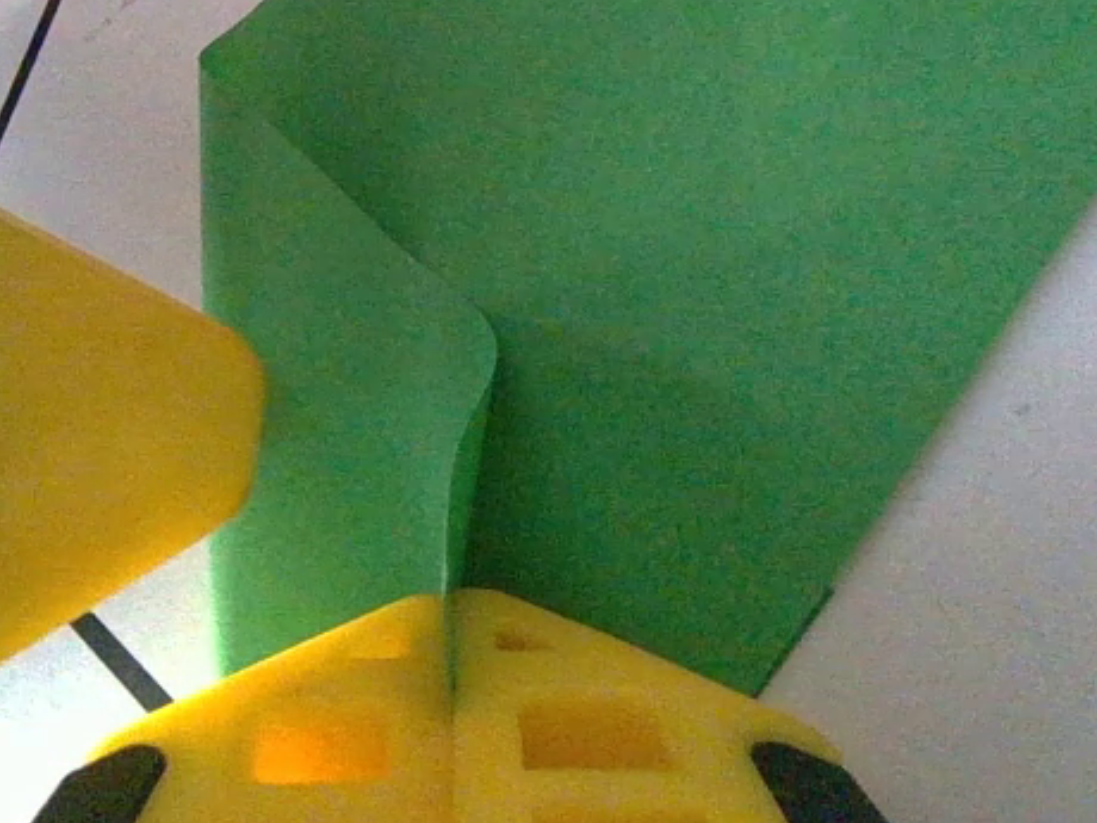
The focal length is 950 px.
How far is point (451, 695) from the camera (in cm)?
7.0
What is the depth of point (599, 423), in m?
0.095
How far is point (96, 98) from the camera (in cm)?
15.1
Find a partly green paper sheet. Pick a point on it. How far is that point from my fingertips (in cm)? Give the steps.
Where the fingertips would meet: at (449, 646), depth: about 9.3 cm
Partly green paper sheet: at (711, 56), depth: about 9.6 cm
Forward = object depth - fingertip depth = 9.6 - 9.3 = 0.3 cm
Right of the fingertips: about 2.7 cm
Down from the fingertips: about -5.9 cm
Straight-line distance = sqrt(forward^2 + right^2 + down^2) = sqrt(0.3^2 + 2.7^2 + (-5.9)^2) = 6.5 cm
